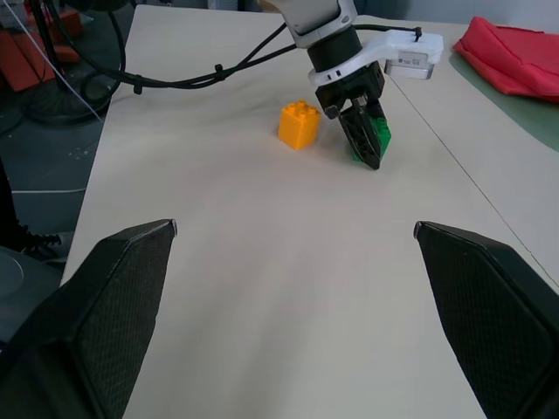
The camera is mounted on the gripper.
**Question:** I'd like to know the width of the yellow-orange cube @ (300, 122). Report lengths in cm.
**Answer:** ~4.0 centimeters.

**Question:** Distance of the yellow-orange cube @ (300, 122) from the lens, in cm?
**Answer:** ~35.2 centimeters.

